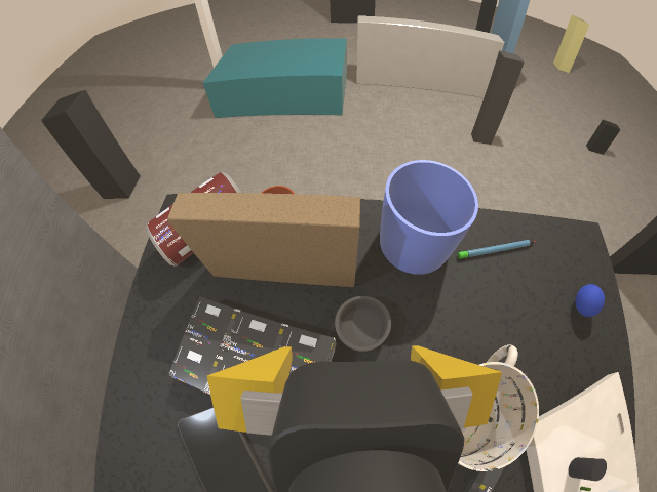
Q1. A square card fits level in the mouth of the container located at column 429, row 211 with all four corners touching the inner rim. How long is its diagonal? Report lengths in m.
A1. 0.09 meters

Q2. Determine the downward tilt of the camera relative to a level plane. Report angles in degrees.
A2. 61 deg

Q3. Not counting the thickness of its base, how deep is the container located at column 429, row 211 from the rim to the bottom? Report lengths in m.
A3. 0.09 meters

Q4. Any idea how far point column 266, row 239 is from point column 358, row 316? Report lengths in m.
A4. 0.13 meters

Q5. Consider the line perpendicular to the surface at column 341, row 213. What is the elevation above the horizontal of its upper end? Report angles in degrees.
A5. 90 deg

